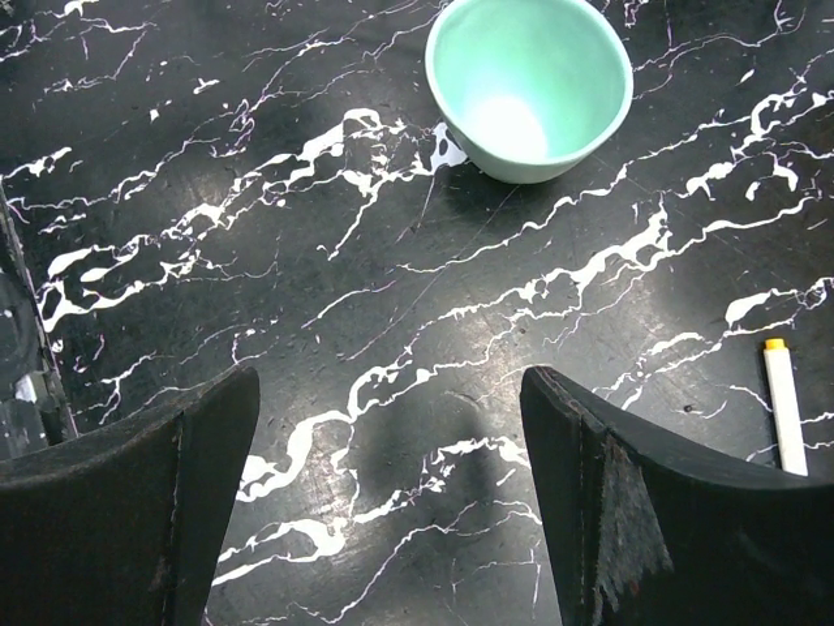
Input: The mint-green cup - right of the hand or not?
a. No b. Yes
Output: b.
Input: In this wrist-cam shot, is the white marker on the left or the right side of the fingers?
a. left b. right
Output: b.
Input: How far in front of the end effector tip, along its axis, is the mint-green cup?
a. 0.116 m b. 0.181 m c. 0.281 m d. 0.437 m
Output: b.
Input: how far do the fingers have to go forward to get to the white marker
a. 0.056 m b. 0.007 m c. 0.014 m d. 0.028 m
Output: a.
